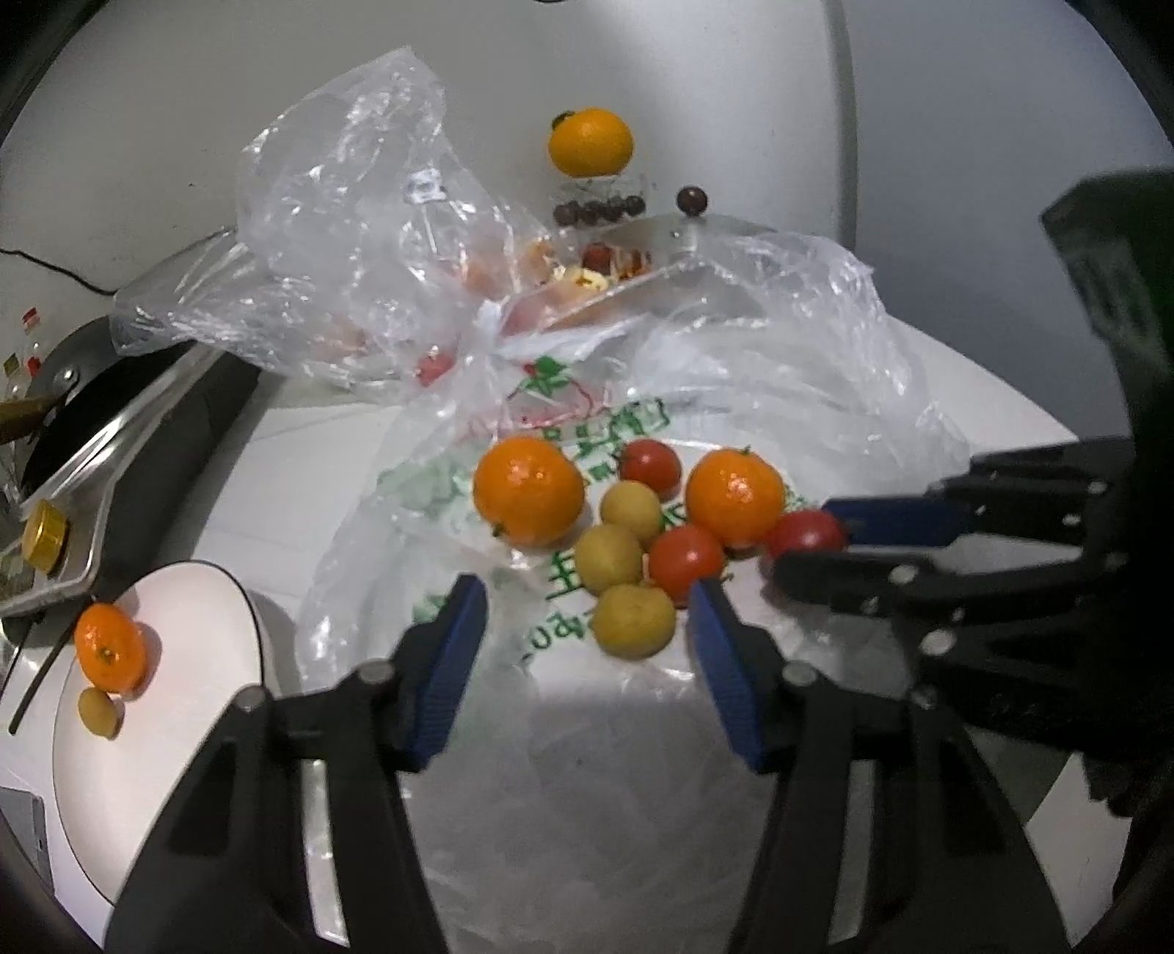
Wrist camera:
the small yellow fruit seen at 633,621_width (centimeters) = 2.7
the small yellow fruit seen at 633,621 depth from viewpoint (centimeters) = 13.2
